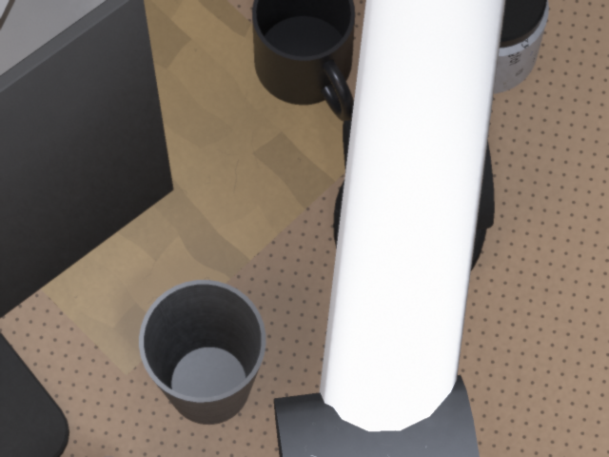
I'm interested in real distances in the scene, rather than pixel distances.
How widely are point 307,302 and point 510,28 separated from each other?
0.790 ft

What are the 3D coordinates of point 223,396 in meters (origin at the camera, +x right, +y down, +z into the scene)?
(-0.053, 0.109, 1.379)

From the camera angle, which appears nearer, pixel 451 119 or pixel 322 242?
pixel 451 119

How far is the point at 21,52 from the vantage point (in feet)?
5.141

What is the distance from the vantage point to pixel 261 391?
4.910 feet

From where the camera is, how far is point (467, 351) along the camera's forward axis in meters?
1.507

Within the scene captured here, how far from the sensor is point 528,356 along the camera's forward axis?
1506 mm

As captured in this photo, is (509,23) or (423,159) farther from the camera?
(509,23)

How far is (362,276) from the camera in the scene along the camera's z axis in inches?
38.68

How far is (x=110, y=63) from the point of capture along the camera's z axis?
47.51 inches

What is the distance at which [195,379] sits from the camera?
4.905ft

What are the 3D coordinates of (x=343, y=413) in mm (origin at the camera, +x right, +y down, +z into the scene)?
(18, 86, 992)

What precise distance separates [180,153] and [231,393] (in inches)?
9.51

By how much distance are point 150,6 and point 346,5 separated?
163 millimetres

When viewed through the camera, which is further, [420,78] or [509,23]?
[509,23]

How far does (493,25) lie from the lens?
0.975 m

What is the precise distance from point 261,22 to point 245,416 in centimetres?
28.7
